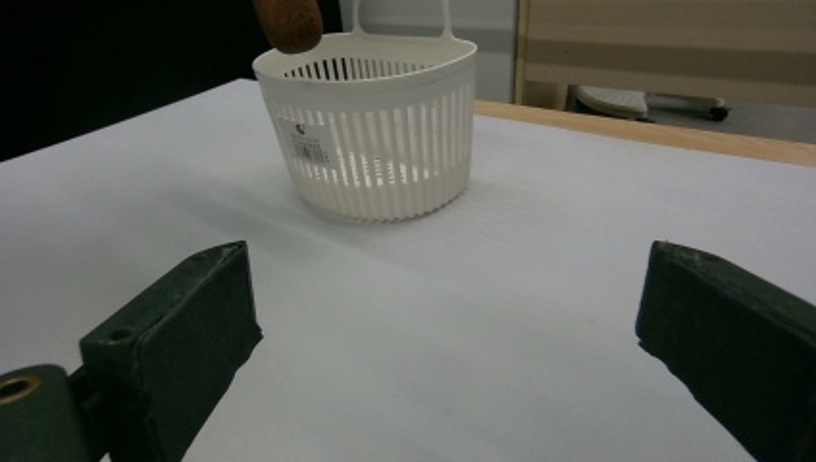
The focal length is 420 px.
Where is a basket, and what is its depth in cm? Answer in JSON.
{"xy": [370, 97], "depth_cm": 23.9}
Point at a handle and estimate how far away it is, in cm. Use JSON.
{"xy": [358, 31], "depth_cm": 33.5}
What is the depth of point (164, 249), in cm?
29.5
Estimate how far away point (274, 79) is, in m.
0.254
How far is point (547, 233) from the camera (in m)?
0.270
